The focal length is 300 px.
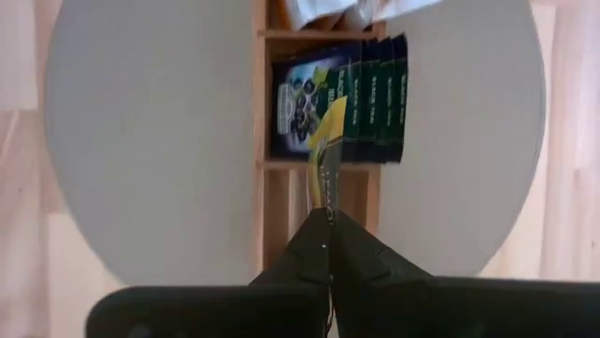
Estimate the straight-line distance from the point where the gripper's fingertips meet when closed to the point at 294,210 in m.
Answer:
0.12

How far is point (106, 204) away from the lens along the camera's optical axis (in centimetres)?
23.2

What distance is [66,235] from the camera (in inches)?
9.26

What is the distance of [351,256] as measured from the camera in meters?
0.07

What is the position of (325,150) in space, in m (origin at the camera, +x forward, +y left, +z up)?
(0.110, -0.010, 0.008)

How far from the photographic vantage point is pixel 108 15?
224mm

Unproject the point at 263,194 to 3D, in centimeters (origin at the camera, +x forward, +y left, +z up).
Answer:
(18.5, 2.0, -1.4)

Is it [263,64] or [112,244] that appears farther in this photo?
[112,244]

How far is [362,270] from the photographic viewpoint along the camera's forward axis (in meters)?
0.07

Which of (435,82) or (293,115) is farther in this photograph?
(435,82)

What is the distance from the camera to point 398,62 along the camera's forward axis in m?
0.16

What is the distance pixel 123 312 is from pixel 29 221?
0.901 feet

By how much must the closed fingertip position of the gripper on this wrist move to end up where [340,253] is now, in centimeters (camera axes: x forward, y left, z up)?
(-3.0, -0.1, -0.3)

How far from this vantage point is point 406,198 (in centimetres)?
23.6

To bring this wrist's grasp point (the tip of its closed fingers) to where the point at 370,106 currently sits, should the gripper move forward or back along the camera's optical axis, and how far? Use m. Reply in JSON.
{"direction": "forward", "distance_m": 0.057}

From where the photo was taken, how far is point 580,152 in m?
0.24

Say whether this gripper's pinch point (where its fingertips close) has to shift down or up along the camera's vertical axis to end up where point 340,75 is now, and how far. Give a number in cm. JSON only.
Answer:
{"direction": "up", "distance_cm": 7.3}

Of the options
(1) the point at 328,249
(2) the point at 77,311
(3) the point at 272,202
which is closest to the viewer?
(1) the point at 328,249

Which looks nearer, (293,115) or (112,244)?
(293,115)

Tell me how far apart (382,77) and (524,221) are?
7.13 inches

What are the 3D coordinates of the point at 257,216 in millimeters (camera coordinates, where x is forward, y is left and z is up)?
(186, 24, -27)

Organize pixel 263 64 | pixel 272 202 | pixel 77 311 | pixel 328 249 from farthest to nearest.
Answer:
pixel 77 311 → pixel 272 202 → pixel 263 64 → pixel 328 249

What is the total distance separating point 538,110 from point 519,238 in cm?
10.1

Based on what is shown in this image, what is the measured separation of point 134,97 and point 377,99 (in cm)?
17.9

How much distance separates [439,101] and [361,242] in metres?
0.19

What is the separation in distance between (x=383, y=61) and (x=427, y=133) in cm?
9.6

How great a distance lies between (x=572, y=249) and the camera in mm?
242
